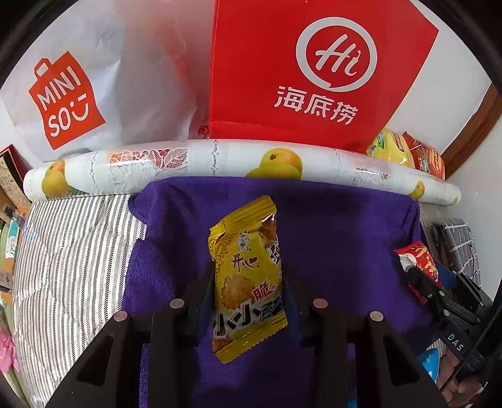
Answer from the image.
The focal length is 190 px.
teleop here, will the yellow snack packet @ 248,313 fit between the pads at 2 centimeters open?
nope
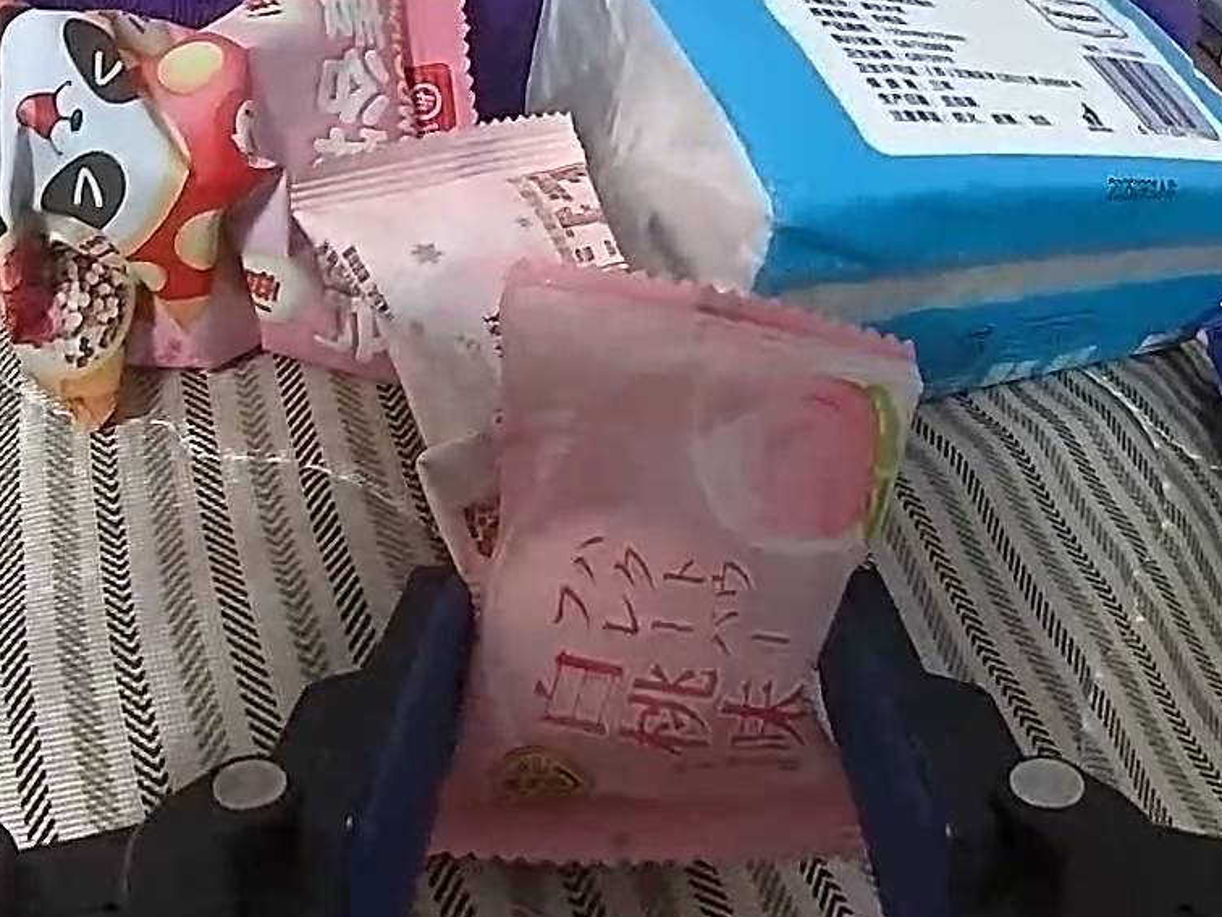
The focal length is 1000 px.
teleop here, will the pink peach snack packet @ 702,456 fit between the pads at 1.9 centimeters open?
nope
